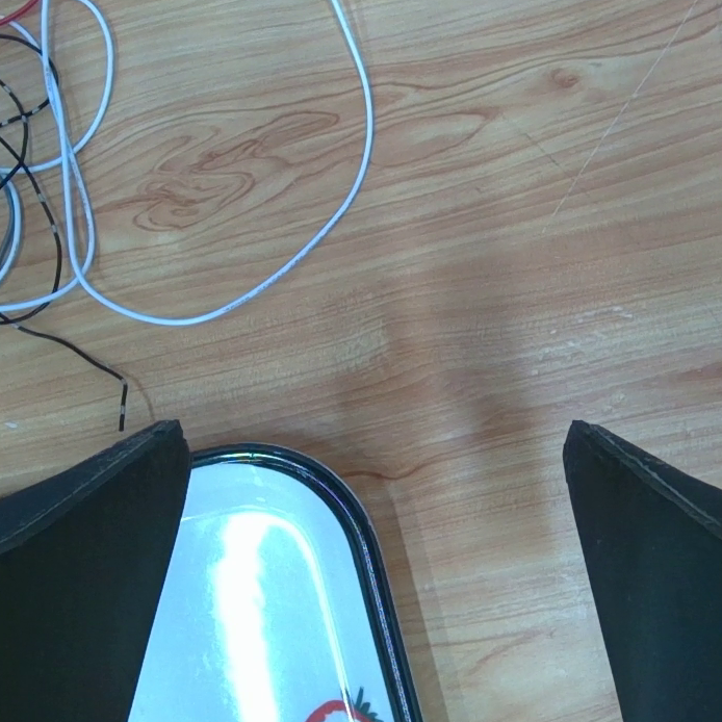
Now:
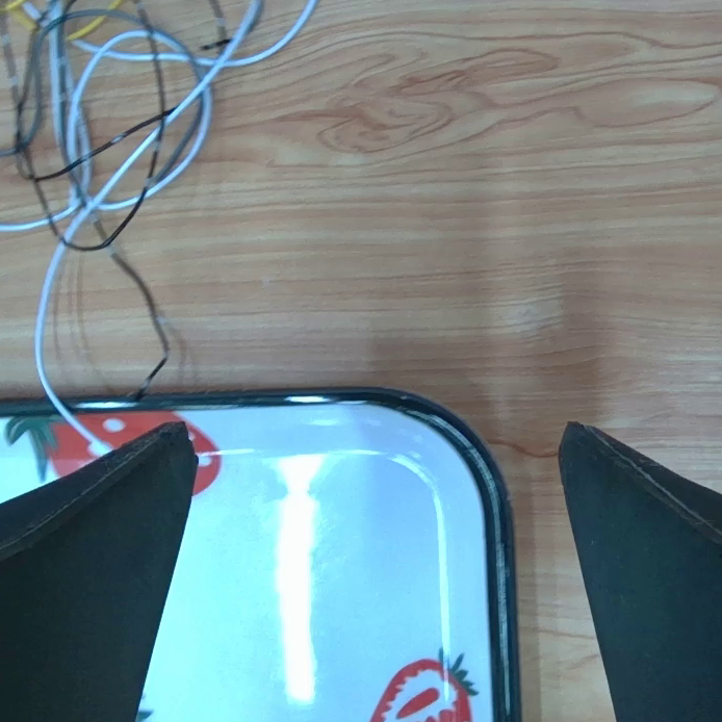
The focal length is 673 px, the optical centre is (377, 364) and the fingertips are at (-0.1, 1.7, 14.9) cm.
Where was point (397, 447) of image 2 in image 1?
[257, 501]
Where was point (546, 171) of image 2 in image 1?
[348, 215]
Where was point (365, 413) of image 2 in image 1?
[223, 474]
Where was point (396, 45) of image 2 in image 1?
[191, 126]
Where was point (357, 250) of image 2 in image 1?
[189, 320]
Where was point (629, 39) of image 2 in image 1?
[396, 87]
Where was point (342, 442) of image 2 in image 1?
[206, 506]
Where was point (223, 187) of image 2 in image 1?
[50, 285]
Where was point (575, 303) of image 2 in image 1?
[398, 329]
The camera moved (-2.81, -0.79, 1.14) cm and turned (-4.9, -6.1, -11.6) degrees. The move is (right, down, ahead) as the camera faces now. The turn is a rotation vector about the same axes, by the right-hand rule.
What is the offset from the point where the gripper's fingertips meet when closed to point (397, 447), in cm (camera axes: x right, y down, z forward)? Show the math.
Match in image 1: (257, 501)
Lens distortion: small
With the camera's turn undone = (257, 501) rotated by (4.9, 6.1, 11.6) degrees = (312, 422)
Parallax in x = 312 - 397 = -85 px
Pixels from centre = 312 - 377 = -65 px
Depth = (focal length * move right - pixels from centre * move ahead) / parallax = (673 * (-2.81) - (-65) * 1.14) / (-85) = (-1891.13 - (-74.1)) / (-85) = -1817.03 / (-85) = 21.4 cm
Right of the camera = (x - centre x) * depth / focal length = (397 - 377) * 21.4 / 673 = 0.6 cm
Down from the camera = (y - centre y) * depth / focal length = (447 - 364) * 21.4 / 673 = 2.6 cm
From the fingertips = (right, down, depth) - fingertips = (0.6, 2.6, 21.4) - (-0.1, 1.7, 14.9) = (0.7, 0.9, 6.5) cm
If I closed now, would that point be between the fingertips? no
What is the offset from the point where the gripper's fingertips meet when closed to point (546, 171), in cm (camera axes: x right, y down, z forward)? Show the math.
Match in image 1: (348, 215)
Lens distortion: small
With the camera's turn undone = (348, 215) rotated by (4.9, 6.1, 11.6) degrees = (457, 157)
Parallax in x = 457 - 546 = -89 px
Pixels from centre = 457 - 377 = 80 px
Depth = (focal length * move right - pixels from centre * move ahead) / parallax = (673 * (-2.81) - 80 * 1.14) / (-89) = (-1891.13 - 91.2) / (-89) = -1982.33 / (-89) = 22.3 cm
Right of the camera = (x - centre x) * depth / focal length = (546 - 377) * 22.3 / 673 = 5.6 cm
Down from the camera = (y - centre y) * depth / focal length = (171 - 364) * 22.3 / 673 = -6.4 cm
From the fingertips = (right, down, depth) - fingertips = (5.6, -6.4, 22.3) - (-0.1, 1.7, 14.9) = (5.7, -8.1, 7.4) cm
If I closed now, would that point be between the fingertips? no
